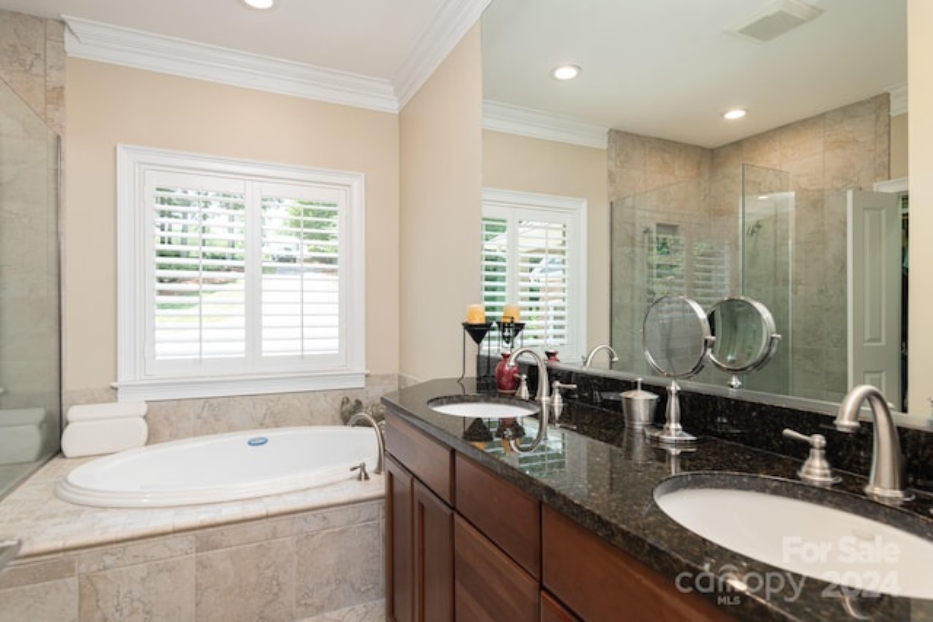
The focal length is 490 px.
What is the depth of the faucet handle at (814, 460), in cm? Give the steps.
Endpoints: (782, 431), (839, 482)
True size ≈ 13.8 cm
Size in pixels = √((839 - 782)² + (482 - 431)²) = 76 px
Distance = focal length × true size / size in pixels = 490 × 13.8 / 76 = 89.0 cm
